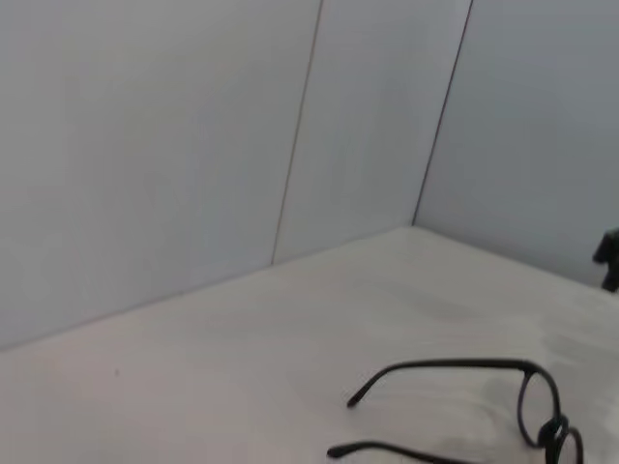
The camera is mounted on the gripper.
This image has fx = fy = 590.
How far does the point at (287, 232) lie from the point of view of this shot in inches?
26.8
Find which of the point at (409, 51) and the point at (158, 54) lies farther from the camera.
point at (409, 51)
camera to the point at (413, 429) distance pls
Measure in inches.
17.0
